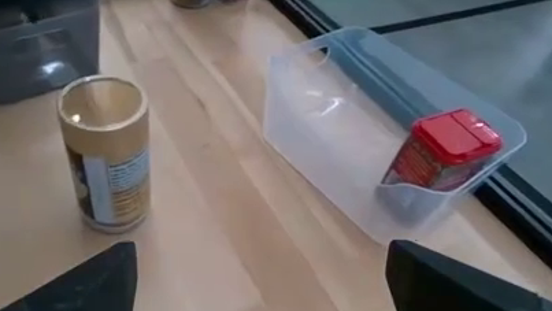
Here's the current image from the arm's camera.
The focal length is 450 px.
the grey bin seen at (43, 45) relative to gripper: 17.7 centimeters left, 3.7 centimeters up and 34.5 centimeters forward
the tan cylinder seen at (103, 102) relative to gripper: 8.8 centimeters left, 0.7 centimeters up and 20.6 centimeters forward
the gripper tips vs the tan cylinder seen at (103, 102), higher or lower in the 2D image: lower
